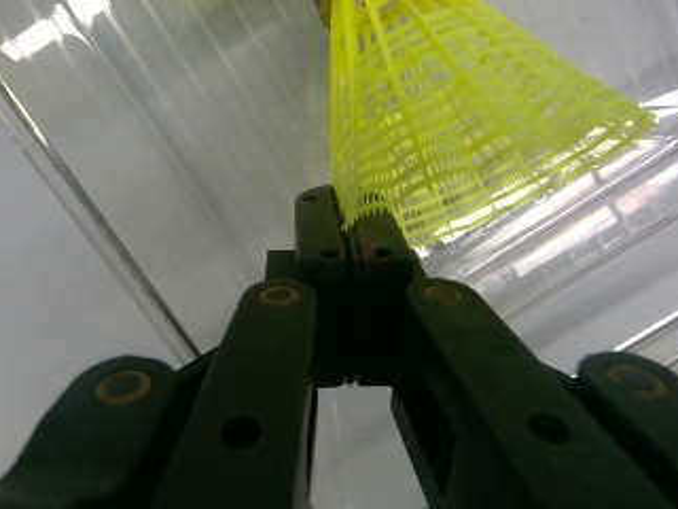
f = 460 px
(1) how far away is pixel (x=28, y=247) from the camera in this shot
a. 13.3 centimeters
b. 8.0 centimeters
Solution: a
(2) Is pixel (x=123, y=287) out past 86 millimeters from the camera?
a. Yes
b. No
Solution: a
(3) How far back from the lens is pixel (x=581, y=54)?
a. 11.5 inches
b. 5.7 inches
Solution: b
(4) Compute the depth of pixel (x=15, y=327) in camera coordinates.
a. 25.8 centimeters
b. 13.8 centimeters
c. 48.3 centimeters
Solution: b
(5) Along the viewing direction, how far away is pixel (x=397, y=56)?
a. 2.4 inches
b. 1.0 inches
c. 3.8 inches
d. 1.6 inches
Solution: c
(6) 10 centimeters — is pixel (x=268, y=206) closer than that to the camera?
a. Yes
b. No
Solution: b
